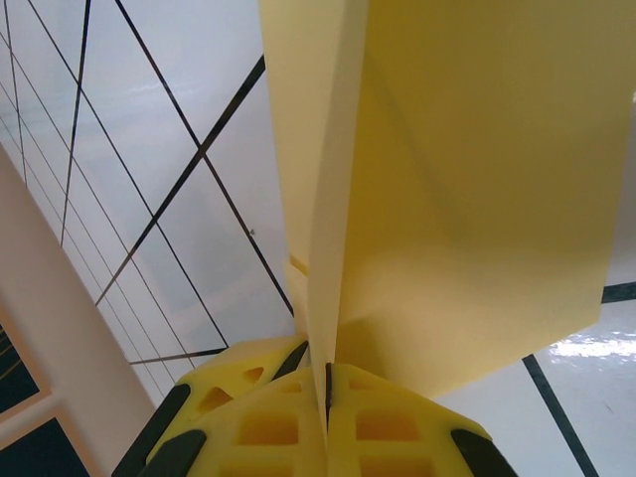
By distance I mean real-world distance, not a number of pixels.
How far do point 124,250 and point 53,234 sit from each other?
0.346m

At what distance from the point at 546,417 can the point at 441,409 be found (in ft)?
0.209

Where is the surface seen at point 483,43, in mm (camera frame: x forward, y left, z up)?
(80, -34, 41)

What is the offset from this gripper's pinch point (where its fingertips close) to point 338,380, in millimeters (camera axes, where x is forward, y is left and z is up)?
(-13, -2, 6)

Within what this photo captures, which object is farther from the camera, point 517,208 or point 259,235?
point 259,235

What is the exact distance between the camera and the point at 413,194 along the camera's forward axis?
107mm

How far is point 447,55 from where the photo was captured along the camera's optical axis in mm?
86

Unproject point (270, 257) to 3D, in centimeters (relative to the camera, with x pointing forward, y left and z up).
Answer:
(17.7, 2.1, -0.7)

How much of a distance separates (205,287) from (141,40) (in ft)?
0.460

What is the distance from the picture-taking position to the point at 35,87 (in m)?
0.327

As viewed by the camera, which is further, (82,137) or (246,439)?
(82,137)

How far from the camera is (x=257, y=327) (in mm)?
218

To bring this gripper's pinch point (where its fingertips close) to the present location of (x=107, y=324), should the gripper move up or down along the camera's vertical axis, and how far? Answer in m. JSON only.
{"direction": "down", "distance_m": 0.088}

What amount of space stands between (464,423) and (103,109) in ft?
0.868

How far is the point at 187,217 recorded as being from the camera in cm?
22.1

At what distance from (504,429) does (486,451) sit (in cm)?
8.1

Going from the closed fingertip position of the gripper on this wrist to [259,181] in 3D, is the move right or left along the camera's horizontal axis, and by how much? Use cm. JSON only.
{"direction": "left", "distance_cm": 2.5}

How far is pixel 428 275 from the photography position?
0.372ft

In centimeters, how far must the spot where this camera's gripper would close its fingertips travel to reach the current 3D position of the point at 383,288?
4.3

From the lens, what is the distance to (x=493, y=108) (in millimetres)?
84

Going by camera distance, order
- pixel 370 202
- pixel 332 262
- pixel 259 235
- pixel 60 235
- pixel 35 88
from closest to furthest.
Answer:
pixel 370 202 → pixel 332 262 → pixel 259 235 → pixel 35 88 → pixel 60 235

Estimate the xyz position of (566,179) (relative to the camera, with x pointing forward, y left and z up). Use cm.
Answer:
(8.1, -5.2, 1.3)

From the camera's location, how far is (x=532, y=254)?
92 mm

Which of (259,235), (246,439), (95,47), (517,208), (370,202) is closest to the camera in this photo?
(246,439)

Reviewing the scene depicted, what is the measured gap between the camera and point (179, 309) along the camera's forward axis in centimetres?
30.3

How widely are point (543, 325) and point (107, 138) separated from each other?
0.882 feet

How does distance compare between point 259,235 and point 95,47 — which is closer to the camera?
point 259,235
